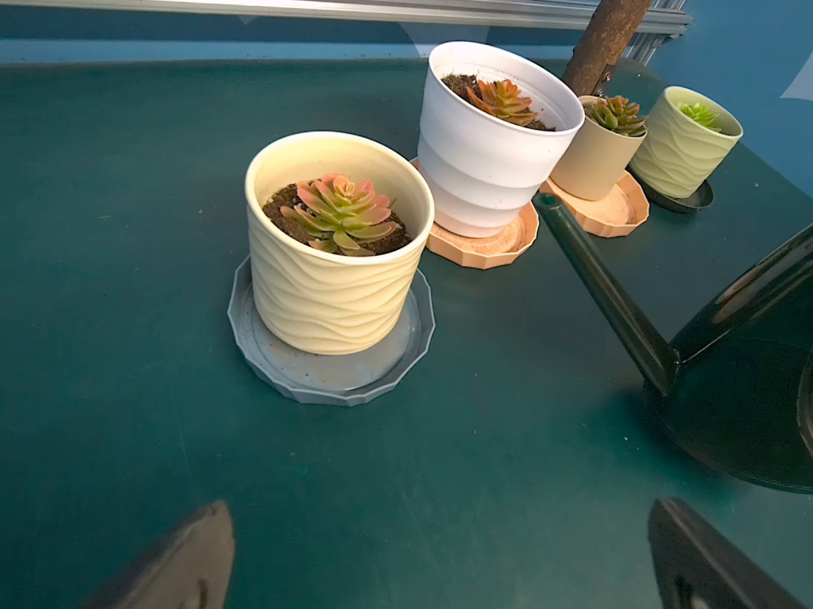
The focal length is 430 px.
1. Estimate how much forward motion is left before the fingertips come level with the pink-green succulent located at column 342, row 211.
The pink-green succulent located at column 342, row 211 is 0.173 metres ahead.
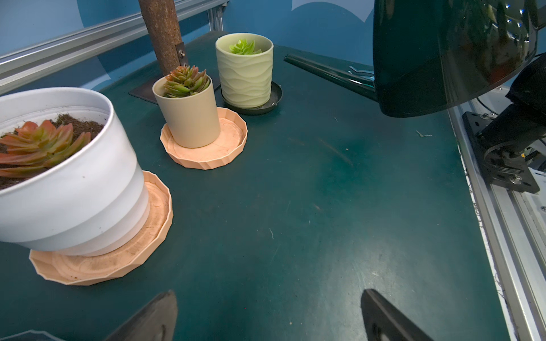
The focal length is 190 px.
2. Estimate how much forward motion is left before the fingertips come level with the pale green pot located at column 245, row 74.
The pale green pot located at column 245, row 74 is 0.318 metres ahead.
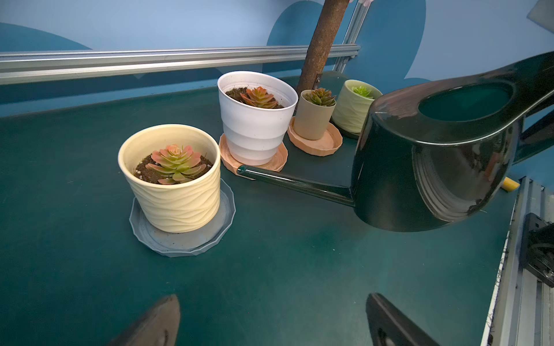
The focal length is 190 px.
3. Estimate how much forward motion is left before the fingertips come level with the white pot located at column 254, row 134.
The white pot located at column 254, row 134 is 0.243 metres ahead.
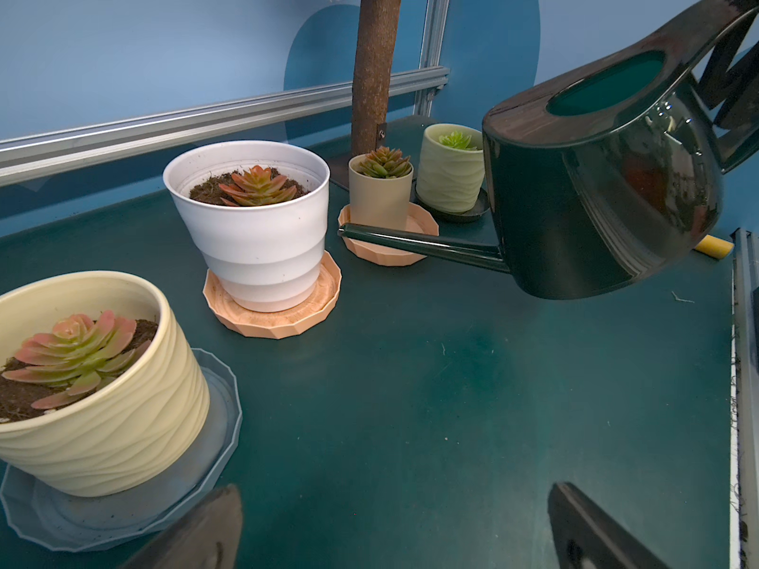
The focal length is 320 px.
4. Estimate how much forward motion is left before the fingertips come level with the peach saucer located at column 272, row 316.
The peach saucer located at column 272, row 316 is 0.211 metres ahead.
